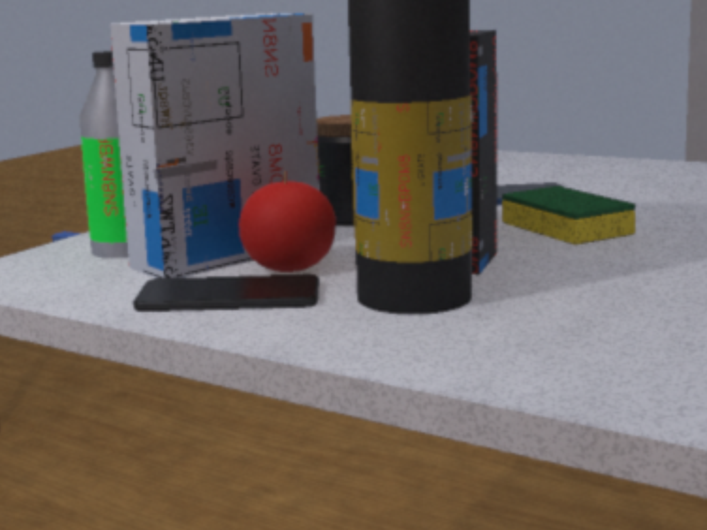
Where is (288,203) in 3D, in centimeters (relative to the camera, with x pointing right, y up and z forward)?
(-5.3, 5.0, 84.3)

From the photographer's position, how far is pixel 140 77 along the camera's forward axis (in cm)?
83.0

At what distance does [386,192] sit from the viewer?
2.435ft

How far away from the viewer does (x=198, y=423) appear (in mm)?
2350

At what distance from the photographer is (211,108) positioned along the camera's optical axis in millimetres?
862

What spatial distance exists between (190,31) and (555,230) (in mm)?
377

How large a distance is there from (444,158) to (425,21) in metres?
0.10

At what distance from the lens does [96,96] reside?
0.91 metres

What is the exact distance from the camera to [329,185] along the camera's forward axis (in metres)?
1.02

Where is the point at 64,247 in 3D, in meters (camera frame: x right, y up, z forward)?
(-0.280, 0.017, 0.992)

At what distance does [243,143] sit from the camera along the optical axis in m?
0.89

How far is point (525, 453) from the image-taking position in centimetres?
60.1

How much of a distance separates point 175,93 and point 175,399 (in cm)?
174.1

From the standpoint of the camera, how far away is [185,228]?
86.7 cm

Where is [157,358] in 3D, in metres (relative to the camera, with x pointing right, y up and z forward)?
(-0.141, -0.067, 0.740)
